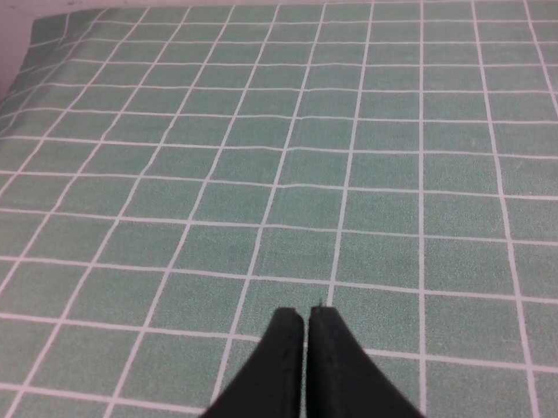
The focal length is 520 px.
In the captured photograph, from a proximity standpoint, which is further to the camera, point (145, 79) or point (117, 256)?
point (145, 79)

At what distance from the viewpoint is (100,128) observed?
1.288ft

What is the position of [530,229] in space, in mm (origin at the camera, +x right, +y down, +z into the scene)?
(138, 11, 285)

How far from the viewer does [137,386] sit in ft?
0.802

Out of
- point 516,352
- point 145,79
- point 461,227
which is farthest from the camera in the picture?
point 145,79

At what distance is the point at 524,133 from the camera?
342 mm

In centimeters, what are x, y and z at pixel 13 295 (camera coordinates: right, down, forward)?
(-14.4, 4.7, 29.0)

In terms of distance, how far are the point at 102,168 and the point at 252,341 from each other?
17.5 cm

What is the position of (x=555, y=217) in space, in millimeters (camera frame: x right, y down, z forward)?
(154, 5, 289)

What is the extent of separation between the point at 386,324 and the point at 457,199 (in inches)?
3.85

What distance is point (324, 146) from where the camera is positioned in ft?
1.159

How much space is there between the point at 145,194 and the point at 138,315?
0.301 feet

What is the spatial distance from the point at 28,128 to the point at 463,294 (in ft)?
1.082

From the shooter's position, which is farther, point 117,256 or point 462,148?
point 462,148

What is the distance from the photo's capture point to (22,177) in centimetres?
36.1

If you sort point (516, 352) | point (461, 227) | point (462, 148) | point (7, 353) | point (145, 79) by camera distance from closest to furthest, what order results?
point (516, 352)
point (7, 353)
point (461, 227)
point (462, 148)
point (145, 79)

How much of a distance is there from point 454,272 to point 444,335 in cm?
3.8

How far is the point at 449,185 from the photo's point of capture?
0.315 m

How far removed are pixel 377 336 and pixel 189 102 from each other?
241 millimetres

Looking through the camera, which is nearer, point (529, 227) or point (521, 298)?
point (521, 298)

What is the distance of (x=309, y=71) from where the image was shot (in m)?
0.421

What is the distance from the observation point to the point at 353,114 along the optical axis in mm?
375

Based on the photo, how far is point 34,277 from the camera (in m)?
0.298
